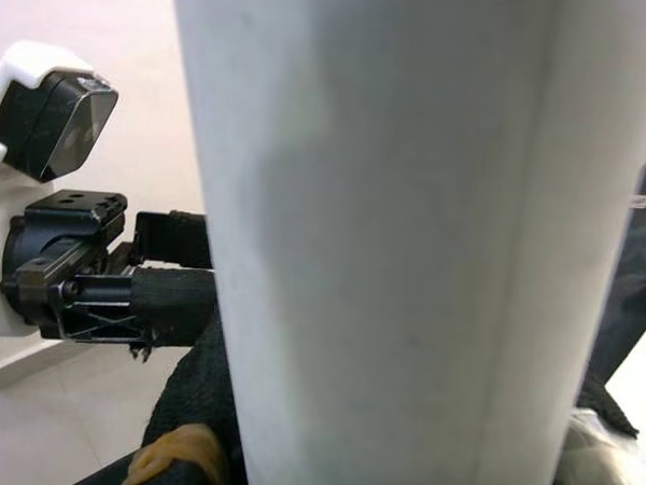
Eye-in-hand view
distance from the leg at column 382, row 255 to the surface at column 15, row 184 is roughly 6 in
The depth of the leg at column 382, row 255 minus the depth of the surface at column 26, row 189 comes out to -4 in.
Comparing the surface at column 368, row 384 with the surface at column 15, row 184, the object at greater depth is the surface at column 15, row 184.
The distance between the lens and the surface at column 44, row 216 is 6 in.
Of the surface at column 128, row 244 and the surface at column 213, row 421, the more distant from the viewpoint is the surface at column 128, row 244.
